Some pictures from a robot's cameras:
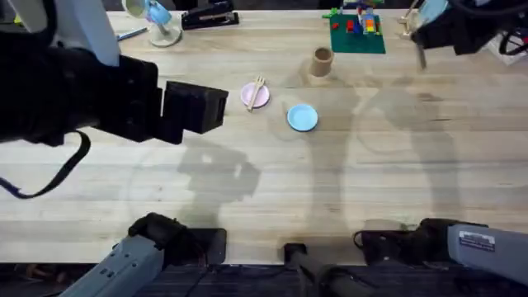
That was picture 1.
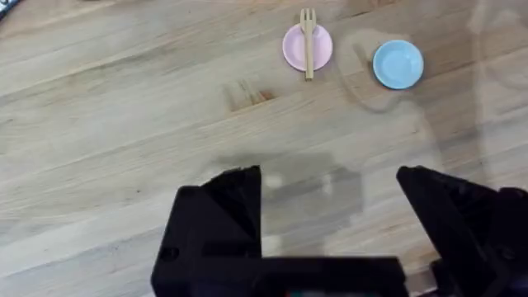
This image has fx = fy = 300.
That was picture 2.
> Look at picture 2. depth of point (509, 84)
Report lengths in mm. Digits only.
484
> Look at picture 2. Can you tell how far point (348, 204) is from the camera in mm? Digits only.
470
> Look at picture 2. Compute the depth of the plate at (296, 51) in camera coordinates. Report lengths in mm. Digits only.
482
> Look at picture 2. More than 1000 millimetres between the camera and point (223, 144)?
no
